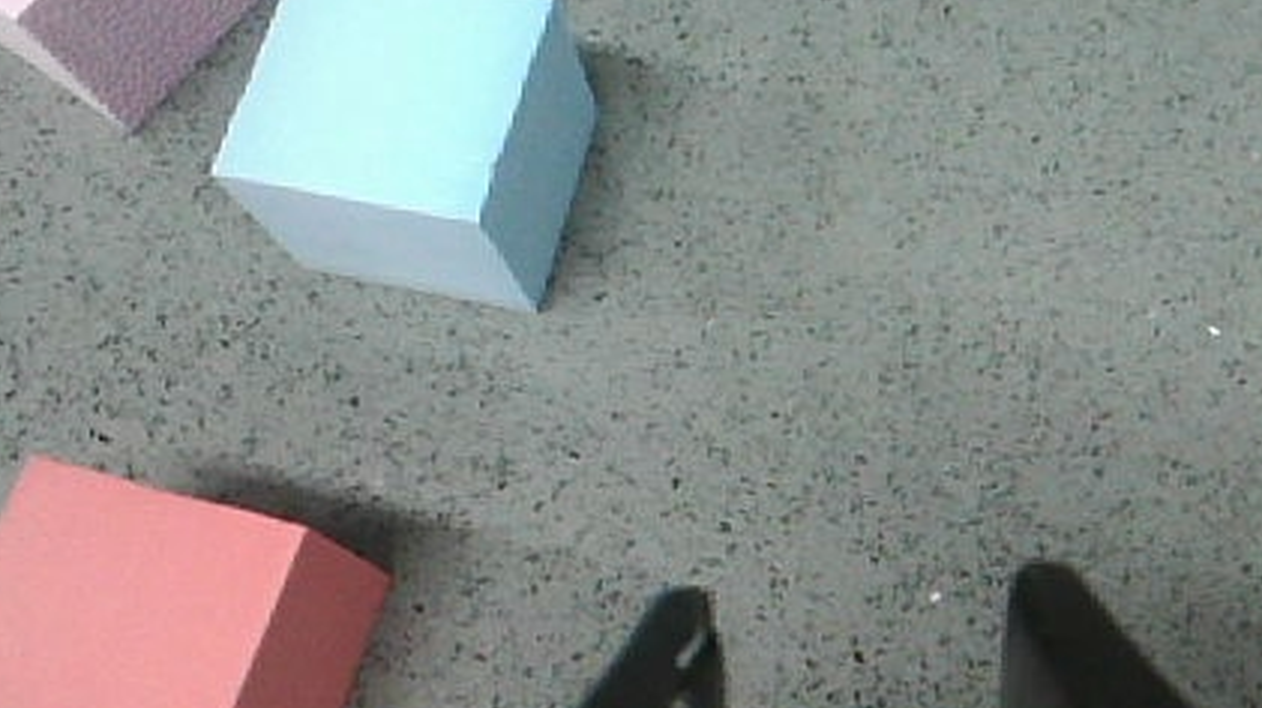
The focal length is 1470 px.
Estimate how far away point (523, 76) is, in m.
0.33
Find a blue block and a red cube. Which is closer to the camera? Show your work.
Blue block: at (415, 124), depth: about 32.9 cm
Red cube: at (148, 658), depth: about 28.9 cm
Depths: 28.9 < 32.9
Answer: red cube
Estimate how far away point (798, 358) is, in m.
0.37
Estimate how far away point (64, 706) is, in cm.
28.6
